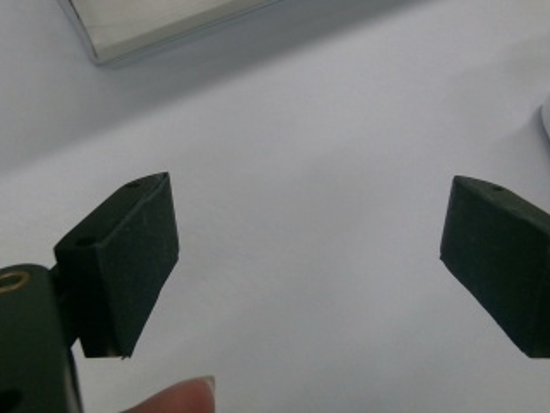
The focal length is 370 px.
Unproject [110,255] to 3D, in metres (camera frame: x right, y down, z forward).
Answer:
(-0.032, 0.010, 0.074)

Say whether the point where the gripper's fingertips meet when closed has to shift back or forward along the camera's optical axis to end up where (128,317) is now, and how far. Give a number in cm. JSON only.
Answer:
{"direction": "back", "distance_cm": 3.1}

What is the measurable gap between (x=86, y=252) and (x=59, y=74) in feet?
0.67

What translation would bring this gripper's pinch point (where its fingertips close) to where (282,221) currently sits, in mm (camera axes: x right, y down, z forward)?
(-9, 6, 89)

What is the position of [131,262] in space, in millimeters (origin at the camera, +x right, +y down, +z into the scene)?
(-31, 12, 82)

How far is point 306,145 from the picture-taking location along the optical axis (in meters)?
0.22

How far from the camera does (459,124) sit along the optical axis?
0.23 m

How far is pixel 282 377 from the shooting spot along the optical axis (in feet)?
0.56

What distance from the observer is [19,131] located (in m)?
0.21

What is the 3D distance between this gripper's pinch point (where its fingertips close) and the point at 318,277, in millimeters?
86

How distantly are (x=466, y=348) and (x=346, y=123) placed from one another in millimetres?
138

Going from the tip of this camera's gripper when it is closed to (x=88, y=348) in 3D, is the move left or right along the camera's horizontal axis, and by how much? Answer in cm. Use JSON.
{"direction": "left", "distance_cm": 5.2}

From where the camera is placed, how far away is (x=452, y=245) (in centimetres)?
10.2

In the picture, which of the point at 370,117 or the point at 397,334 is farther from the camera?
the point at 370,117

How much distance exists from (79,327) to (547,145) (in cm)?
26.1

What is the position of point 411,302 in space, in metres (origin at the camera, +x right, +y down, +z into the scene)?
(0.069, 0.048, 0.186)

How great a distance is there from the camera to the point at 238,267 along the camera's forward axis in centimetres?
19.0

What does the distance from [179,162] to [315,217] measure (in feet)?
0.27

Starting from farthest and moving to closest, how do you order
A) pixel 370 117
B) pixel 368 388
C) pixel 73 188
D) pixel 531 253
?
1. pixel 370 117
2. pixel 73 188
3. pixel 368 388
4. pixel 531 253

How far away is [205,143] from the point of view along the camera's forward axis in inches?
8.48

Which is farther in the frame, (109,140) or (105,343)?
(109,140)

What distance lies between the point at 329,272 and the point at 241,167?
0.246 feet

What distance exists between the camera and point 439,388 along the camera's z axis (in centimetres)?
17.2

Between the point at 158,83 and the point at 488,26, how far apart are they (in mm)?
228

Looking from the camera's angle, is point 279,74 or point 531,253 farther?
point 279,74

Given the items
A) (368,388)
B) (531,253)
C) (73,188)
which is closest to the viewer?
(531,253)

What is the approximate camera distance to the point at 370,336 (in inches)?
7.07
